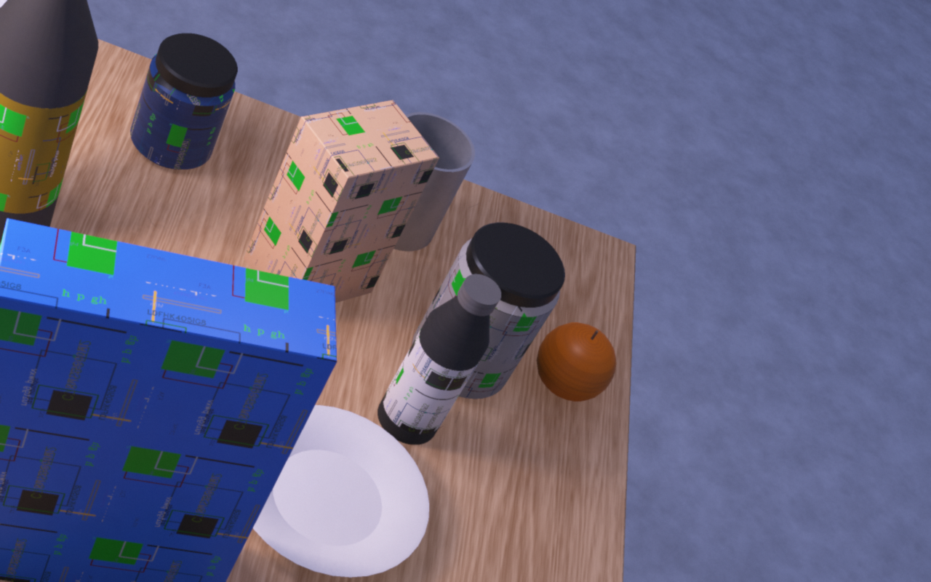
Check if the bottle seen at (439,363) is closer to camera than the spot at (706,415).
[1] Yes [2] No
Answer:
1
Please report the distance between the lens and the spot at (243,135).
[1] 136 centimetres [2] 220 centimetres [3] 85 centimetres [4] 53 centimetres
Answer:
1
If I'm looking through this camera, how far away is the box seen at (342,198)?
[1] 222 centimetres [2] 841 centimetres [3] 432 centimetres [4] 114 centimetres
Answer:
4
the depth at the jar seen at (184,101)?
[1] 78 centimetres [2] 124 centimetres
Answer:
2
